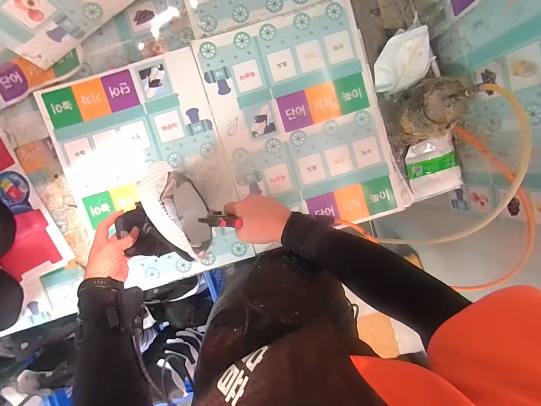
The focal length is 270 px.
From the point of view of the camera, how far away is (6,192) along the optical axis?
673 millimetres

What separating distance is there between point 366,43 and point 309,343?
0.677m

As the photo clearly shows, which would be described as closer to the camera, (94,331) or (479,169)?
(94,331)

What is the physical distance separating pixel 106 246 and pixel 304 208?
1.410 ft

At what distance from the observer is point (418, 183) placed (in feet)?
2.215

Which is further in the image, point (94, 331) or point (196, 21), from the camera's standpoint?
point (196, 21)

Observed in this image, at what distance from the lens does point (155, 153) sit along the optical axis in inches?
26.13

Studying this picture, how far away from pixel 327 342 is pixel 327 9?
2.328ft

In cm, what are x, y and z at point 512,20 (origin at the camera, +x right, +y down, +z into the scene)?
(41.6, -31.5, 46.0)

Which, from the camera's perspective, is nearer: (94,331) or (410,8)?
(94,331)

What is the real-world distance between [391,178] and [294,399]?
55.5cm

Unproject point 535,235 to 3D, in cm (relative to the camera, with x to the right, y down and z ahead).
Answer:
(52.7, 6.5, 53.1)

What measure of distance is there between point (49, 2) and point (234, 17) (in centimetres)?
37.1

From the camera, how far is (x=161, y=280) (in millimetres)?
692

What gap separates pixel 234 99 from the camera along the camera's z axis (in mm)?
656

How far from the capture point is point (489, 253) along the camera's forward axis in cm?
66.4

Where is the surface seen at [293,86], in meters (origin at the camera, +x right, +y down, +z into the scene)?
(0.055, -0.284, 0.654)

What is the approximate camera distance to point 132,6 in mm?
629

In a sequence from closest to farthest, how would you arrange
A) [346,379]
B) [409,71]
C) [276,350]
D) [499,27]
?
[346,379] < [276,350] < [499,27] < [409,71]

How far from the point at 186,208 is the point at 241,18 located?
477 mm

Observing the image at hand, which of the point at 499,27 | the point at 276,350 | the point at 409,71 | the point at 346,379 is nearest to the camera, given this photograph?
the point at 346,379

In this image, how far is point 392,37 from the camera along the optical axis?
61.6 centimetres

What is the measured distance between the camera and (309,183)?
668mm
